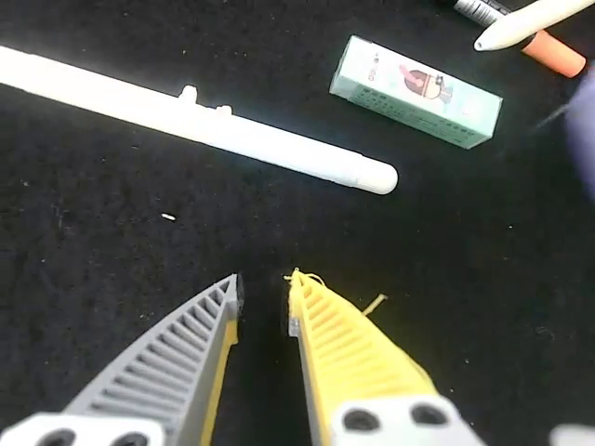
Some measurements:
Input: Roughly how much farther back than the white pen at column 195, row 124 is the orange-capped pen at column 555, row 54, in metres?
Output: 0.03
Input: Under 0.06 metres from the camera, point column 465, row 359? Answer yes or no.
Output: No
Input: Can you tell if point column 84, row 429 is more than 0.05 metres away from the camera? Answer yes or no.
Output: Yes
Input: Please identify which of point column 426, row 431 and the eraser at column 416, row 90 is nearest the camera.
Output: point column 426, row 431
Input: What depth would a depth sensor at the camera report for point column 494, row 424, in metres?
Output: 0.14
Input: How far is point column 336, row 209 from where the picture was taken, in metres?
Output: 0.15
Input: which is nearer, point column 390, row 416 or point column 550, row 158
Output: point column 390, row 416
